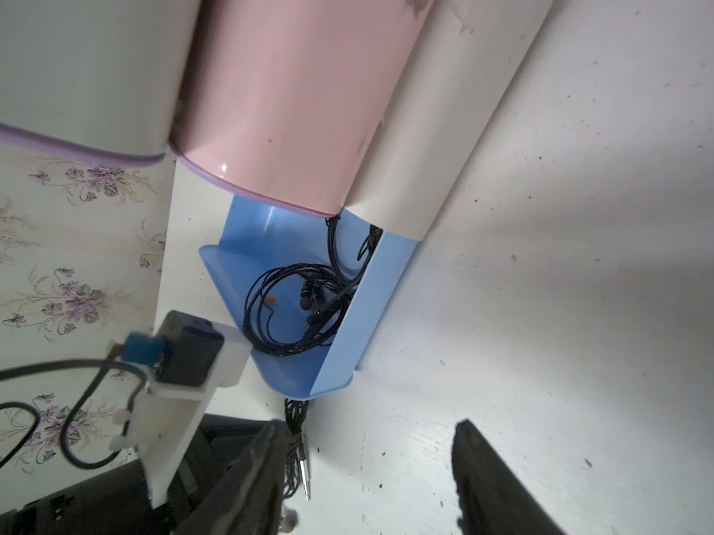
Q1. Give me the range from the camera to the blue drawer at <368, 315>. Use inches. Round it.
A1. 8 inches

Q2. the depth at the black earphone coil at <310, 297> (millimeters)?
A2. 265 millimeters

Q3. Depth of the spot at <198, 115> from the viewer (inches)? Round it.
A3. 4 inches

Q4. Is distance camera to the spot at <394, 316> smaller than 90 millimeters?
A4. nope

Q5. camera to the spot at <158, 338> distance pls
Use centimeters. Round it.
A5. 17 centimeters

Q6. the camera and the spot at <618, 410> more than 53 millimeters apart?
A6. yep

